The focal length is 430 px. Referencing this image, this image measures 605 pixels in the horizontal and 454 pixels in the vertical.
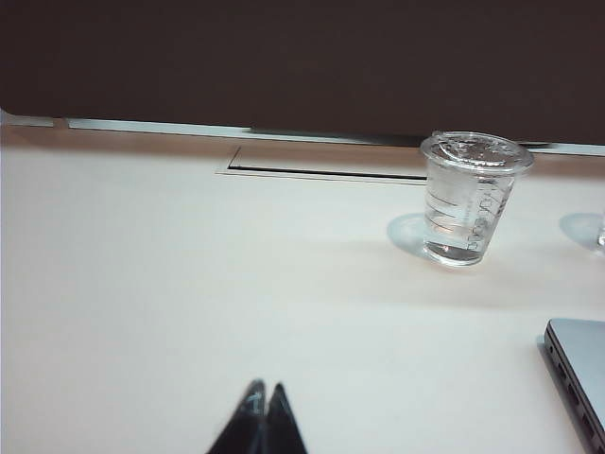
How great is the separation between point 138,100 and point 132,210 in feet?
1.066

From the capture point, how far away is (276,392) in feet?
0.958

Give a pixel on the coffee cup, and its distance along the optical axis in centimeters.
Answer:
(469, 198), 38.6 centimeters

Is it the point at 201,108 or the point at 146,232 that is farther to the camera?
the point at 201,108

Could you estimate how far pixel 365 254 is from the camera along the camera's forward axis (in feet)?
1.461

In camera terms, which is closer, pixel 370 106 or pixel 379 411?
pixel 379 411

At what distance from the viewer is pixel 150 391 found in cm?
29.2

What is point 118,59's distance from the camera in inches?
28.50

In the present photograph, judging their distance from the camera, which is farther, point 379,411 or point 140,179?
point 140,179

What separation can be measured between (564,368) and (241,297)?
25.3cm

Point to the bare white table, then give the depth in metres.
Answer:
(143, 283), 0.398 metres

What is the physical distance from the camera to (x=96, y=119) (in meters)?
0.790

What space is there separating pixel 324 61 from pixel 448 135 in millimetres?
350

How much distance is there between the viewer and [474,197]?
0.386 m

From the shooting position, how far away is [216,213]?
52.2cm

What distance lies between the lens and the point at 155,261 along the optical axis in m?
0.428

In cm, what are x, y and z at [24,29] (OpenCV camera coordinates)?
(-47.9, -33.1, 71.5)

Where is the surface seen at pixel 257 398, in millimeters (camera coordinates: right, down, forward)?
(-35, 113, 286)

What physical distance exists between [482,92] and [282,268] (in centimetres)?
47.4
